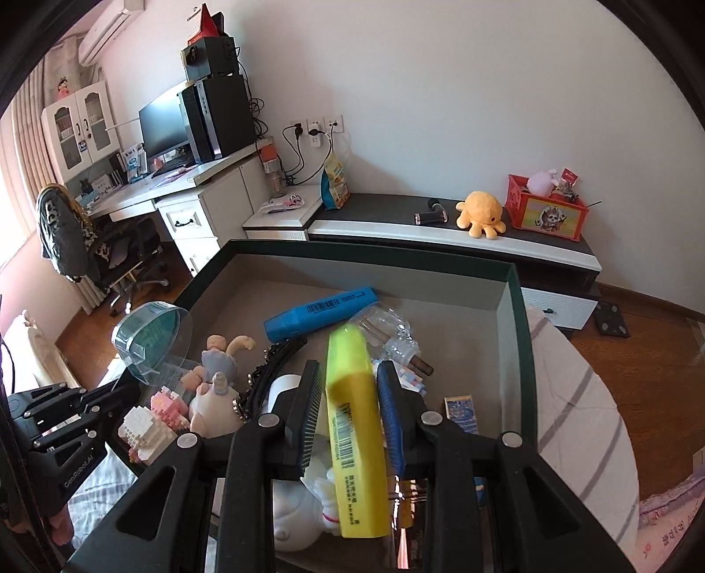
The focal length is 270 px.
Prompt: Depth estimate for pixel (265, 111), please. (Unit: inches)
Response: That's 40.5 inches.

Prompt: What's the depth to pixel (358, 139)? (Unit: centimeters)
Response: I'd say 104.6 centimeters.

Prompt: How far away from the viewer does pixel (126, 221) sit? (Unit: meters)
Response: Roughly 1.130 meters.

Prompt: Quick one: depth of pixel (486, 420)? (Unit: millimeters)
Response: 159 millimeters.

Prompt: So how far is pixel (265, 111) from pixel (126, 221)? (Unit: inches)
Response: Looks like 39.1 inches.

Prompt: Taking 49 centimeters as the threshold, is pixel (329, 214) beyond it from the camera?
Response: Yep.

